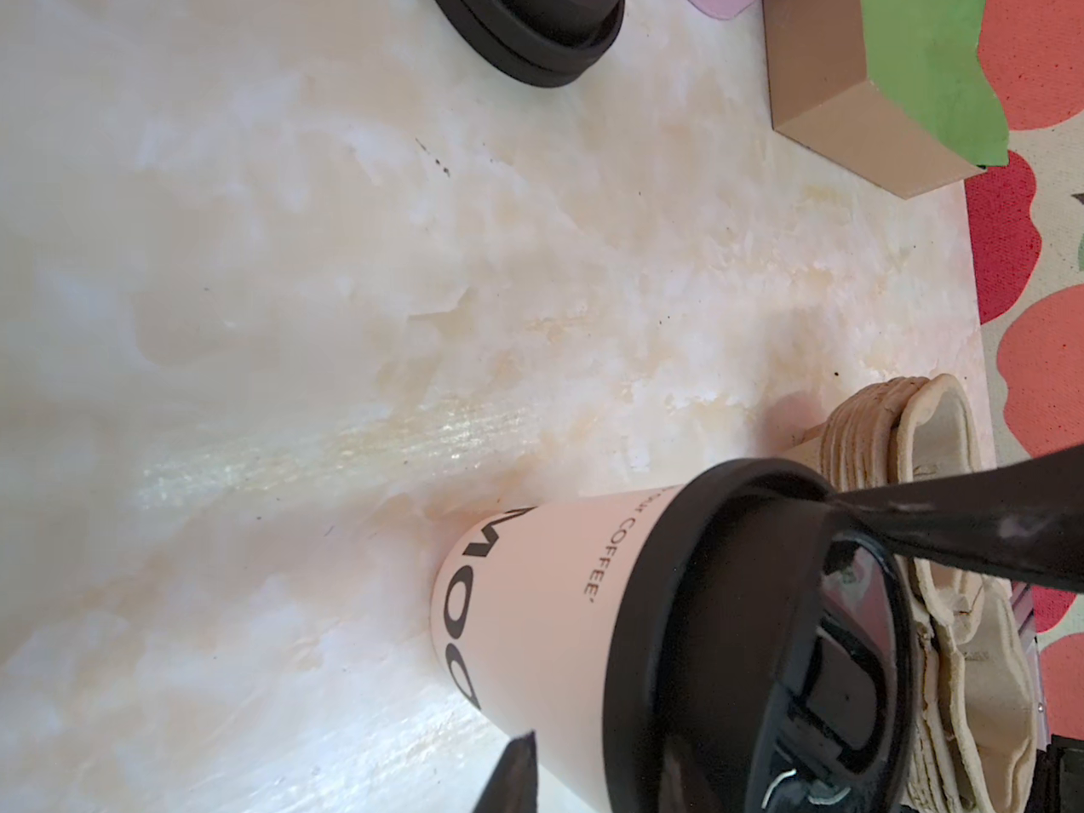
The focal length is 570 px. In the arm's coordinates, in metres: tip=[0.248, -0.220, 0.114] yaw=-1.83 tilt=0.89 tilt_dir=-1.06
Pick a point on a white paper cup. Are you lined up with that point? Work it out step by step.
White paper cup: at (542, 609)
Where the gripper would land if it went straight down: (369, 645)
Gap right in the picture ≈ 0.013 m
Gap up in the picture ≈ 0.018 m
Picture right, in the arm's axes = (cos(yaw), sin(yaw)) = (cos(-1.83), sin(-1.83)) = (-0.256, -0.967)
Picture up, in the arm's axes = (-sin(yaw), cos(yaw)) = (0.967, -0.256)
Move = gap right * picture right + gap up * picture up = 0.013 * (-0.256, -0.967) + 0.018 * (0.967, -0.256) = (0.014, -0.017) m
New position = tip + move = (0.248, -0.220) + (0.014, -0.017) = (0.262, -0.237) m
Distance to move = sqrt(0.014^2 + (-0.017)^2) = 0.022 m
Lined up (within 0.02 m)? 0.022 >= 0.02, so no
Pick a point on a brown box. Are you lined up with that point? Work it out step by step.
Brown box: at (842, 86)
Where the gripper would land if it went straight down: (369, 645)
Gap right in the picture ≈ 0.230 m
Gap up in the picture ≈ 0.250 m
Picture right, in the arm's axes = (cos(yaw), sin(yaw)) = (cos(-1.83), sin(-1.83)) = (-0.256, -0.967)
Picture up, in the arm's axes = (-sin(yaw), cos(yaw)) = (0.967, -0.256)
Move = gap right * picture right + gap up * picture up = 0.230 * (-0.256, -0.967) + 0.250 * (0.967, -0.256) = (0.183, -0.286) m
New position = tip + move = (0.248, -0.220) + (0.183, -0.286) = (0.431, -0.506) m
Distance to move = sqrt(0.183^2 + (-0.286)^2) = 0.340 m
Lined up (within 0.02 m)? 0.340 >= 0.02, so no
